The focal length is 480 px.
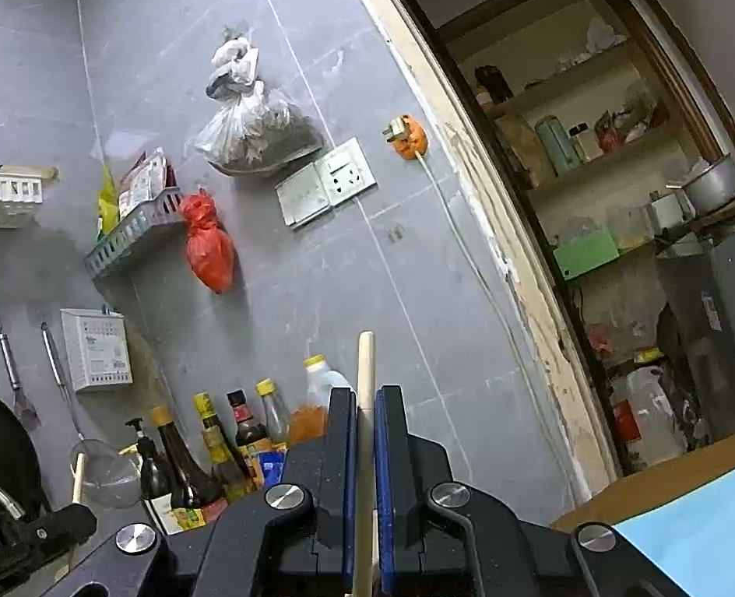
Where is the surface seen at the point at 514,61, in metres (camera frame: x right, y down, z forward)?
(0.659, -1.046, 1.869)

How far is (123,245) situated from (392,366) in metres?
0.561

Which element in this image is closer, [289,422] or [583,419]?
[583,419]

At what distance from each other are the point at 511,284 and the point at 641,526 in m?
0.416

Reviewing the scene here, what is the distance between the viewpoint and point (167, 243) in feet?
3.073

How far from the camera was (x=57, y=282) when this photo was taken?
2.723 feet

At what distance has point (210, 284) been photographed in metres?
0.802

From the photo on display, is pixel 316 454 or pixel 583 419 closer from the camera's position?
pixel 316 454

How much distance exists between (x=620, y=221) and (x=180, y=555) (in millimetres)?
2001

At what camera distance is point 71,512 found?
0.599 feet

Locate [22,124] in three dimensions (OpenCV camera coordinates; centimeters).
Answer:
(-80.0, -39.5, 84.5)

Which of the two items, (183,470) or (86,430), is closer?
(183,470)

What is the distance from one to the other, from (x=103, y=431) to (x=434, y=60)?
899mm

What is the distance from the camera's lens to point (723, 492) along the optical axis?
27.4cm

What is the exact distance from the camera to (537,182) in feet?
5.948

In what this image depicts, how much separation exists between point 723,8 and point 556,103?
961 mm

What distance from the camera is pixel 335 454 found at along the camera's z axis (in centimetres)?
9.0

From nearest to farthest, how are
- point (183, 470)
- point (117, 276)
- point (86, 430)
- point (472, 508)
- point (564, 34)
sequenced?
point (472, 508), point (183, 470), point (86, 430), point (117, 276), point (564, 34)

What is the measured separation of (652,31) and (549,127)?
0.630 m

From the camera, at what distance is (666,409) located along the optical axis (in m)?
1.317

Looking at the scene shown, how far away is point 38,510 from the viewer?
1.934 feet

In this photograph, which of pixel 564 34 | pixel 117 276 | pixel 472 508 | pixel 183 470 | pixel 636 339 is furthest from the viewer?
pixel 564 34

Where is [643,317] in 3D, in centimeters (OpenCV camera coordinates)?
(110.0, 8.7, 168.4)
